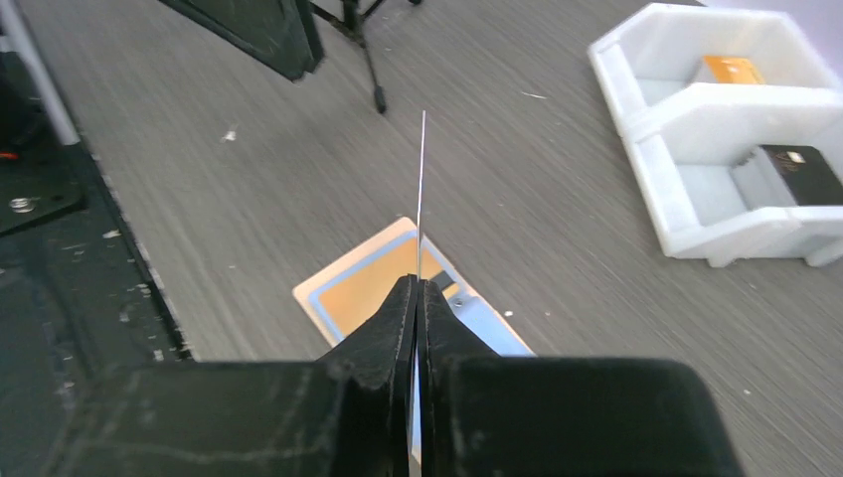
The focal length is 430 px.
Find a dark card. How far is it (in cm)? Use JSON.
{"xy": [800, 169], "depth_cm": 35.6}
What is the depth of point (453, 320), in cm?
10.3
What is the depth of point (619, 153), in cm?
40.3
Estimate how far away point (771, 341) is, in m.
0.319
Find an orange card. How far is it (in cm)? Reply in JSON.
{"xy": [731, 70], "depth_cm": 42.7}
